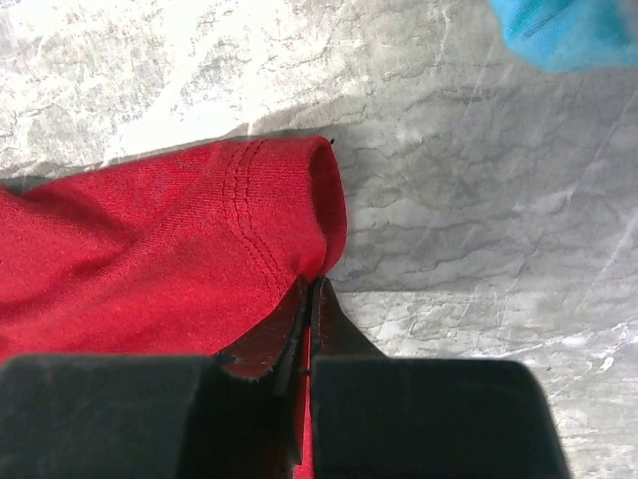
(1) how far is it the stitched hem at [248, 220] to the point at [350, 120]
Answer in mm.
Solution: The stitched hem at [248, 220] and the point at [350, 120] are 44 mm apart.
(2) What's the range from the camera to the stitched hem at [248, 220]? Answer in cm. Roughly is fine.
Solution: The stitched hem at [248, 220] appears at a camera distance of 12 cm.
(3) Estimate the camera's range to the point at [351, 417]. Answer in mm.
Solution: Relative to the camera, the point at [351, 417] sits at a depth of 31 mm.
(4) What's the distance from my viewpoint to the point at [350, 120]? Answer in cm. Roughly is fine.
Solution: In this image, the depth of the point at [350, 120] is roughly 11 cm.
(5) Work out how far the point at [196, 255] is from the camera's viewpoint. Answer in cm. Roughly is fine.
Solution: The point at [196, 255] lies at roughly 14 cm from the camera.
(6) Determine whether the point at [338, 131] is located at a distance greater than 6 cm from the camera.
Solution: Yes
